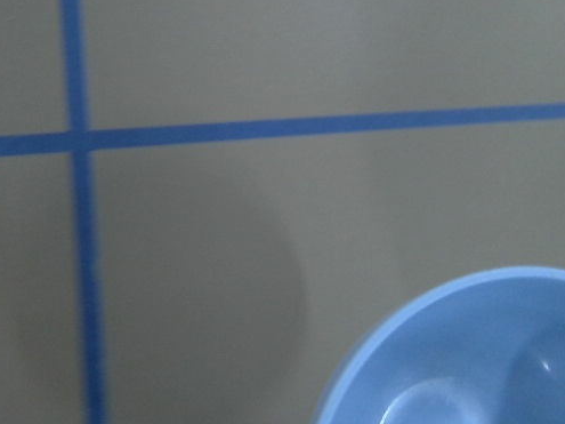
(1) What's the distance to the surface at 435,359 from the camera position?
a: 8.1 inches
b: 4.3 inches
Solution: a
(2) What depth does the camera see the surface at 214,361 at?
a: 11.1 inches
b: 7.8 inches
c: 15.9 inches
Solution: a
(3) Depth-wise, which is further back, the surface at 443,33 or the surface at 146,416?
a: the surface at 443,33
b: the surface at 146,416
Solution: a
